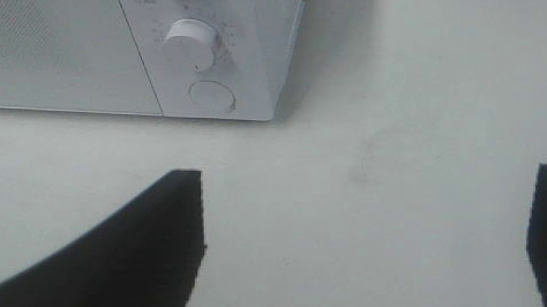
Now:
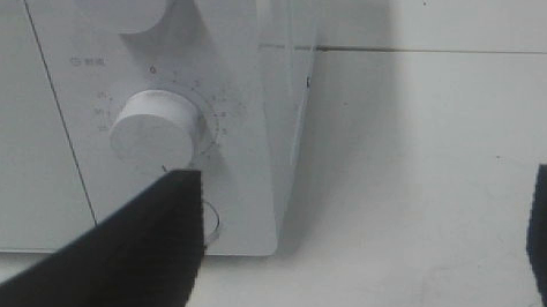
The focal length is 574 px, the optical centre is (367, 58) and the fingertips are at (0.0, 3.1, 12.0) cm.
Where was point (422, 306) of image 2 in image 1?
[366, 154]
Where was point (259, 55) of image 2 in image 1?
out of view
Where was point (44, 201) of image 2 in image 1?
[122, 81]
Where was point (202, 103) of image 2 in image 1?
[218, 27]
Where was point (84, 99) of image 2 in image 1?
[145, 23]
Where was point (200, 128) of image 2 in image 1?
[217, 43]
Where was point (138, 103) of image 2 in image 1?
[178, 27]
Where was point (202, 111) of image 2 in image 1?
[218, 31]
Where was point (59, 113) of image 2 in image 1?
[129, 29]
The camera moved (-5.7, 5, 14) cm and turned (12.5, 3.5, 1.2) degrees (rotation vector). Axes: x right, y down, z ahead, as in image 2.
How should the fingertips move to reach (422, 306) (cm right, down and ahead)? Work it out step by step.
Same point in image 1: (366, 154)
Lens distortion: small
With the camera's turn undone = (366, 154) rotated by (-12.5, -3.5, -1.2) degrees = (333, 291)
Parallax in x = 333 - 422 = -89 px
Pixels from centre = 333 - 367 = -34 px
Depth = (focal length * move right - pixels from centre * move ahead) / parallax = (574 * (-5.7) - (-34) * 14) / (-89) = (-3271.8 - (-476)) / (-89) = -2795.8 / (-89) = 31.4 cm
Right of the camera = (x - centre x) * depth / focal length = (422 - 367) * 31.4 / 574 = 3.0 cm
Down from the camera = (y - centre y) * depth / focal length = (306 - 58) * 31.4 / 574 = 13.6 cm
Offset = (right, down, depth) - fingertips = (3.0, 13.6, 31.4) - (0.0, 3.1, 12.0) = (3.0, 10.5, 19.4) cm
Between the fingers? no
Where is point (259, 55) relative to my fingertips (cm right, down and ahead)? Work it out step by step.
Same point in image 1: out of view, so can't triangulate
Depth by eye ~ 25.9 cm
Right of the camera = (x - centre x) * depth / focal length = (259 - 367) * 25.9 / 574 = -4.9 cm
Down from the camera = (y - centre y) * depth / focal length = (55 - 58) * 25.9 / 574 = -0.1 cm
Offset = (right, down, depth) - fingertips = (-4.9, -0.1, 25.9) - (0.0, 3.1, 12.0) = (-4.9, -3.2, 13.9) cm
Between the fingers? no
